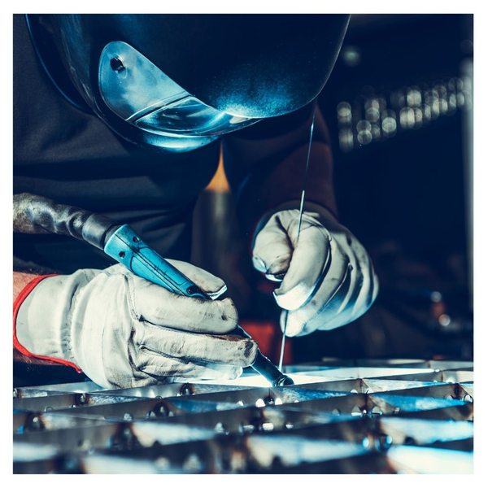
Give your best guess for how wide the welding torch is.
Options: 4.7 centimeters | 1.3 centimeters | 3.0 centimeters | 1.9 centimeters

3.0 centimeters

